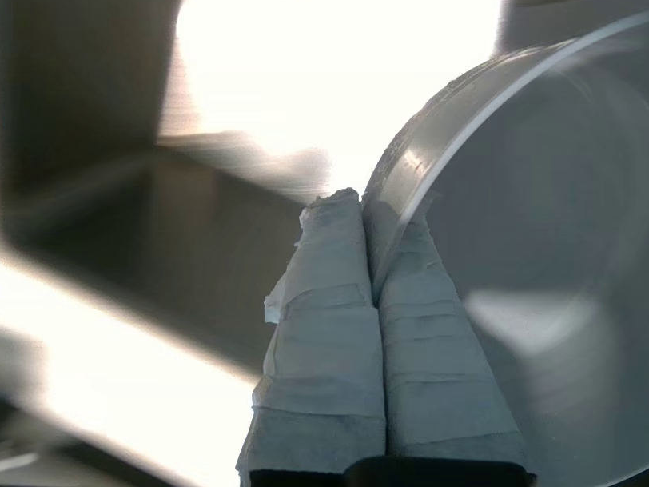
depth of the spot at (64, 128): 354 mm
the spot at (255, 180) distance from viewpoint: 476 mm
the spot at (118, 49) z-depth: 375 mm
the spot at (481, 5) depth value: 373 mm
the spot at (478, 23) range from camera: 378 mm
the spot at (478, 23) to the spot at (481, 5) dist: 12 mm
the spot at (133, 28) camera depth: 382 mm
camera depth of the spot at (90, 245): 341 mm
